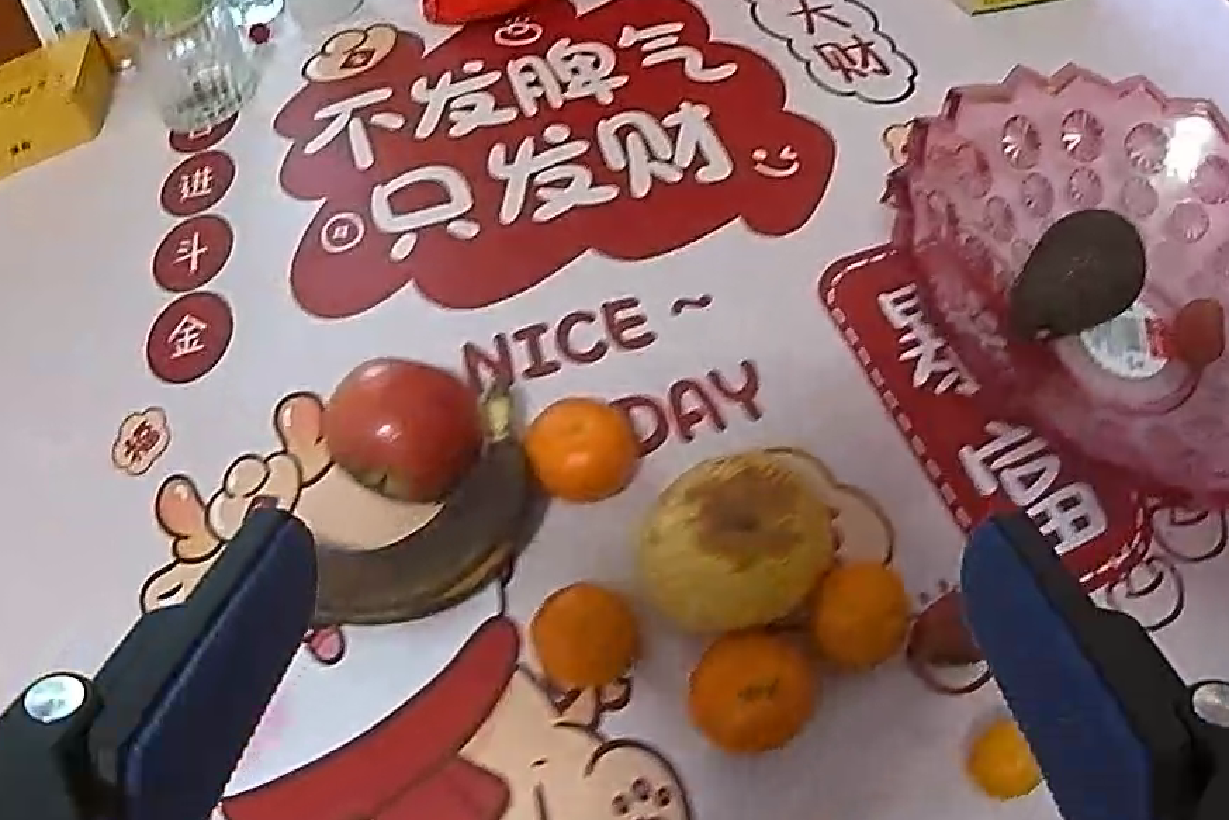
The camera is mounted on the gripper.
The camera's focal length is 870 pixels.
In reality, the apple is 6.5 cm wide.
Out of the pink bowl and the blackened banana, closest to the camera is the blackened banana.
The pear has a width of 6.8 cm.
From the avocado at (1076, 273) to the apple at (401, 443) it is 30.8 cm.
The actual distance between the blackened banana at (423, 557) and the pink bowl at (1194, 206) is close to 43.6 cm.
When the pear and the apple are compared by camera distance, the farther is the apple.
